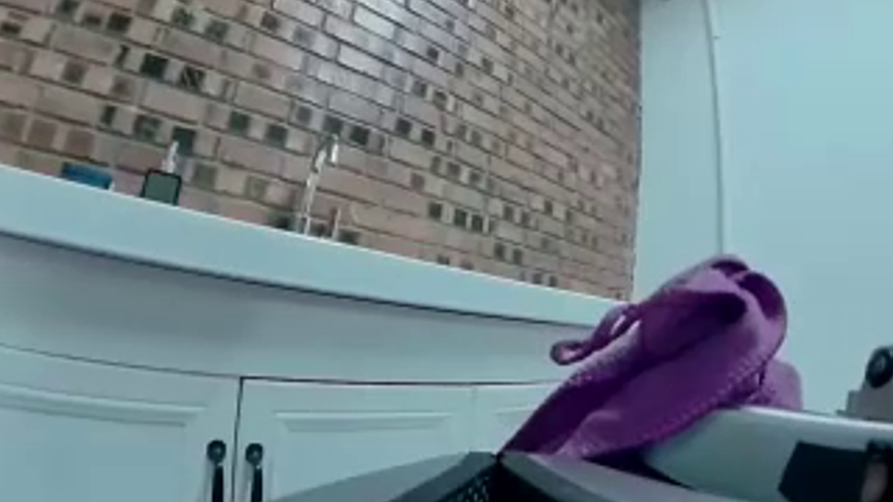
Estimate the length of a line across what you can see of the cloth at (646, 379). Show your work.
Physical size ≈ 4.0 cm
Opposite edges: (622, 306), (667, 438)
Size in the image = sqrt((667 - 622)^2 + (438 - 306)^2) = 139 px
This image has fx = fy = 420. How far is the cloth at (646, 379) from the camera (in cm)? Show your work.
Depth = focal length * physical size / size in the image = 420 * 4.0 / 139 = 12.1 cm
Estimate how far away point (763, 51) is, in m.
1.450
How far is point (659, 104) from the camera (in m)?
1.770
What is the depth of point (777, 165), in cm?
137.4
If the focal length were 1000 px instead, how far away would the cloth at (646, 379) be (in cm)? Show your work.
Depth = focal length * physical size / size in the image = 1000 * 4.0 / 139 = 28.8 cm
